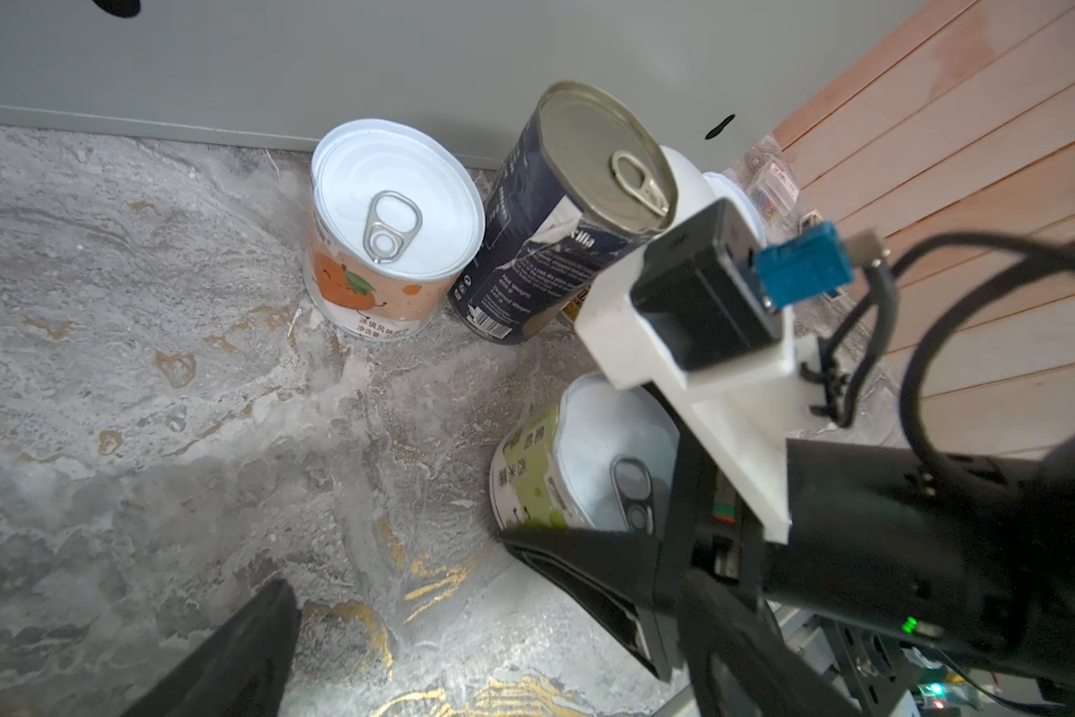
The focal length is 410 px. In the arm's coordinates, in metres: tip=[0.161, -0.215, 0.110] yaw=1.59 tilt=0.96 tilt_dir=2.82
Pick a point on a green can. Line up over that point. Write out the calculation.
Green can: at (535, 477)
Going straight down, the gripper lands at: (382, 582)
Gap right in the picture: about 0.049 m
Gap up in the picture: about 0.038 m
Picture right, in the arm's axes = (cos(yaw), sin(yaw)) = (cos(1.59), sin(1.59)) = (-0.019, 1.000)
Picture up, in the arm's axes = (-sin(yaw), cos(yaw)) = (-1.000, -0.019)
Move = gap right * picture right + gap up * picture up = 0.049 * (-0.019, 1.000) + 0.038 * (-1.000, -0.019) = (-0.039, 0.048) m
Goal = tip + move = (0.161, -0.215) + (-0.039, 0.048) = (0.122, -0.167) m
Distance to move = sqrt((-0.039)^2 + 0.048^2) = 0.062 m
Lined up before moving (within 0.02 m)? 0.062 >= 0.02, so no
